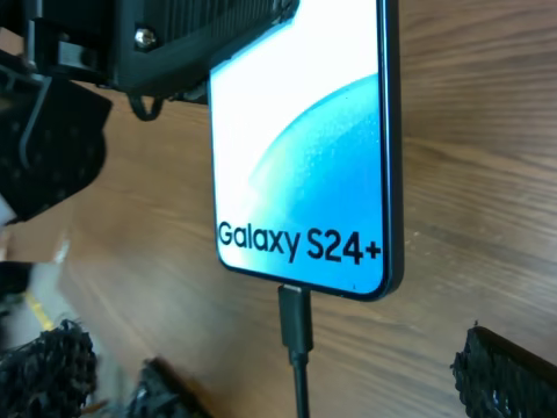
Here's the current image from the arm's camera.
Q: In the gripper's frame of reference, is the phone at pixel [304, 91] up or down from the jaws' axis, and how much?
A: Up 57 millimetres
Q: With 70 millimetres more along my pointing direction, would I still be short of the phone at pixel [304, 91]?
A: No
